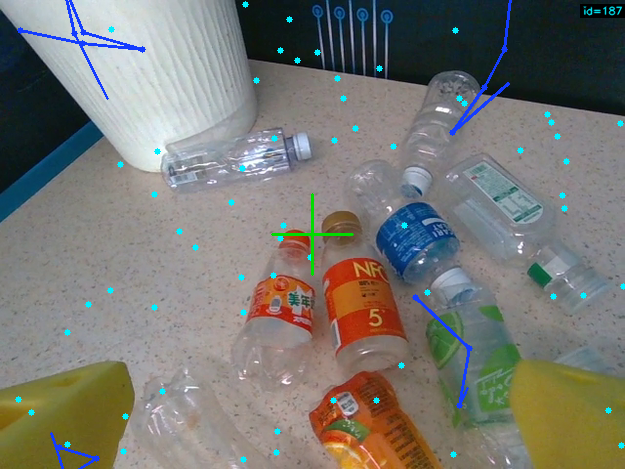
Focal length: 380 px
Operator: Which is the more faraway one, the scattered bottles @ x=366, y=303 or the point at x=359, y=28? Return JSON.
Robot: {"result": "point at x=359, y=28"}
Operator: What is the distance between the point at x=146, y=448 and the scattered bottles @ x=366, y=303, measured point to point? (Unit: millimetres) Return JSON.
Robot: {"result_mm": 216}
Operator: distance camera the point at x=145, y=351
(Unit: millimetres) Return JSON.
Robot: {"result_mm": 367}
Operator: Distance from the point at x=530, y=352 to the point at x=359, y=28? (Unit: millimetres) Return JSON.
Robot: {"result_mm": 485}
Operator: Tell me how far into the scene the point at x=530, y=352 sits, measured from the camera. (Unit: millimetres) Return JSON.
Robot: {"result_mm": 315}
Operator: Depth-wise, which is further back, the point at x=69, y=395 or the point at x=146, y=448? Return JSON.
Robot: {"result": "point at x=146, y=448"}
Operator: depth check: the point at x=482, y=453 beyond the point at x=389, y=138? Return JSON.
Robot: {"result": false}
